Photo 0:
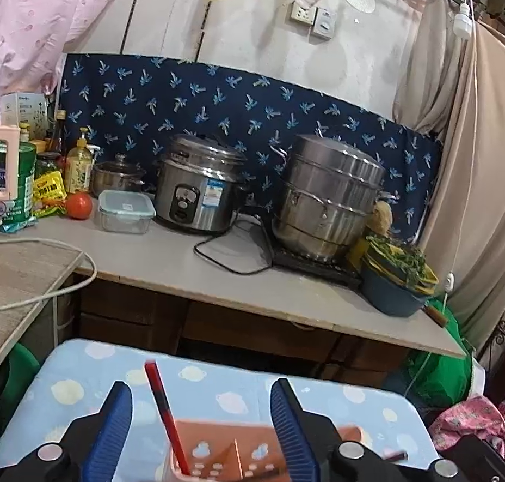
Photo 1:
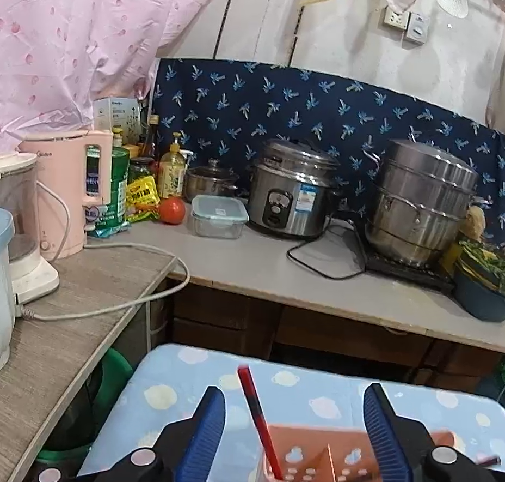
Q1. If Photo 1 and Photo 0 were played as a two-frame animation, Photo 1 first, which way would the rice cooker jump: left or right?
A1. left

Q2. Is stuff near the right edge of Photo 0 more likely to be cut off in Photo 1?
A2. yes

